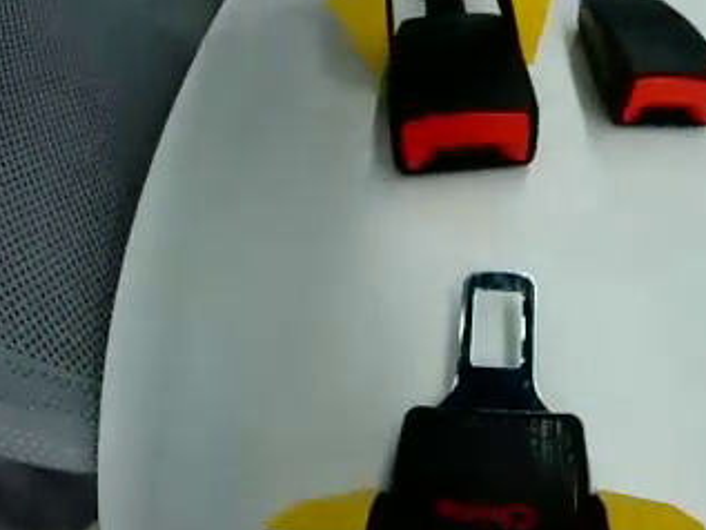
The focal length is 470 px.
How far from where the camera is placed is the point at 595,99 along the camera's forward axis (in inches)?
7.02

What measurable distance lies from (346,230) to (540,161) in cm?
7.9

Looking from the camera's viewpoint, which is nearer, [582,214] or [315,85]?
[582,214]

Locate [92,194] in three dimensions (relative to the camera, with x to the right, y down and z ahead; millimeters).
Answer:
(-135, -34, 213)

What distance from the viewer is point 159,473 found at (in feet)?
0.496

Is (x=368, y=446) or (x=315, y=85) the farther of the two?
(x=315, y=85)

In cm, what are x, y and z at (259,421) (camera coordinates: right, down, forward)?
(-3.3, 5.2, 15.2)

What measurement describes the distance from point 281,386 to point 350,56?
0.156m

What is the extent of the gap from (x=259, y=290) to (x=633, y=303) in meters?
0.133

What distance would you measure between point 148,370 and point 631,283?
0.594ft

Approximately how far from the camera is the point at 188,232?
7.53 inches

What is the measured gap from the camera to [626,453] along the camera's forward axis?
120 millimetres

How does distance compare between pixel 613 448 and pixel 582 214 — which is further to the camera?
pixel 582 214

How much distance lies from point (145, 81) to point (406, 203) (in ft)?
0.632

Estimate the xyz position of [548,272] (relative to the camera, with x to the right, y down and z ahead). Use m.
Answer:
(0.066, 0.003, 0.151)

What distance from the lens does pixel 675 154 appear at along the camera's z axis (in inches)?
6.25

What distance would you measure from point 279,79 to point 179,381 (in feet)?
0.480

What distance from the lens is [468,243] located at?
0.162 metres

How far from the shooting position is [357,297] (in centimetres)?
16.3

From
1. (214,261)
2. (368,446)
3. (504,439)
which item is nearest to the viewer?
(504,439)

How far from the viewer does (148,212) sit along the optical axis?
0.663ft

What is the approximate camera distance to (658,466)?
4.55 inches

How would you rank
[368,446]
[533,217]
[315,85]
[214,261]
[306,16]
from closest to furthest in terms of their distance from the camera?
[368,446], [533,217], [214,261], [315,85], [306,16]
